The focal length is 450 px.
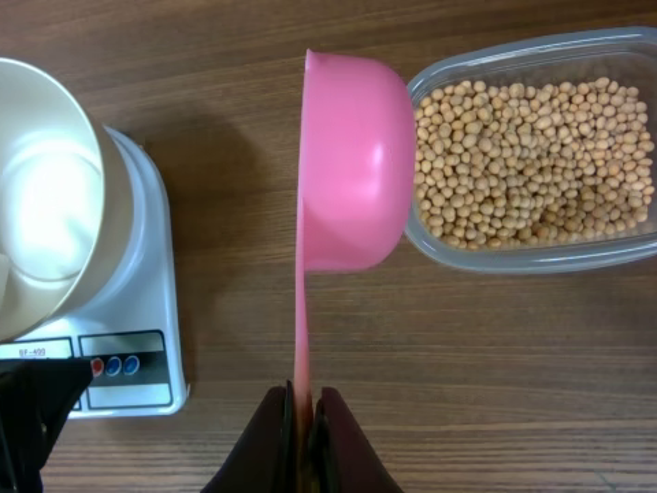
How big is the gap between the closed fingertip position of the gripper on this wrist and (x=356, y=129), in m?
0.064

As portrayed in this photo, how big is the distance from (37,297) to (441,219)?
0.892 ft

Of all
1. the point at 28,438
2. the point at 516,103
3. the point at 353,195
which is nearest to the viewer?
the point at 353,195

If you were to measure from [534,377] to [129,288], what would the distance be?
28.0 cm

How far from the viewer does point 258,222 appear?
32.4cm

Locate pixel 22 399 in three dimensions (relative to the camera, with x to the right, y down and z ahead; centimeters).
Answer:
(-15.3, 7.6, 21.2)

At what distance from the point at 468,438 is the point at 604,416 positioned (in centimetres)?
8.4

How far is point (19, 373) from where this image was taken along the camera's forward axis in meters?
0.214

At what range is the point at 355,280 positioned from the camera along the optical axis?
0.313m

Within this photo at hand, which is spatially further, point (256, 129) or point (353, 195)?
point (256, 129)

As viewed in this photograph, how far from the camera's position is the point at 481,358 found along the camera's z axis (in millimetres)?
299

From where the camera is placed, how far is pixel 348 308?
31.2 cm

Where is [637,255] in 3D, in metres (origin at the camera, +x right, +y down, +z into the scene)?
(0.154, 0.004, 0.229)

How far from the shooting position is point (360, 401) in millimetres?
306

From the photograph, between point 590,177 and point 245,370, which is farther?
point 245,370

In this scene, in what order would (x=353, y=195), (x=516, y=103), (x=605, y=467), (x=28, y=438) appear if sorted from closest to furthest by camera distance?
1. (x=353, y=195)
2. (x=28, y=438)
3. (x=516, y=103)
4. (x=605, y=467)

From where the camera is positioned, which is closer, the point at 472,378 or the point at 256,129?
the point at 472,378

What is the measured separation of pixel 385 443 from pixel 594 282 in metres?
0.173

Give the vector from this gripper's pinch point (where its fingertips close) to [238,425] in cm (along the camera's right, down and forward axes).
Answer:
(-5.9, 9.4, 22.1)

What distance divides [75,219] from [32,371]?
117 millimetres

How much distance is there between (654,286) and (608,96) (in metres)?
0.123

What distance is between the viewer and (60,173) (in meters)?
0.302

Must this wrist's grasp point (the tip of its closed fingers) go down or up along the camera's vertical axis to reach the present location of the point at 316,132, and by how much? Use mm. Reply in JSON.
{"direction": "up", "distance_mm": 62}

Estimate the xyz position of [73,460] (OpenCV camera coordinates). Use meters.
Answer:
(-0.197, 0.165, 0.329)

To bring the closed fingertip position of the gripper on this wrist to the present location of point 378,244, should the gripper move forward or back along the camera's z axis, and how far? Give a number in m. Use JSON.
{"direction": "forward", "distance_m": 0.020}

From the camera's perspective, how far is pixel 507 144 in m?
0.253

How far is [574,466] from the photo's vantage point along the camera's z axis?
0.288 metres
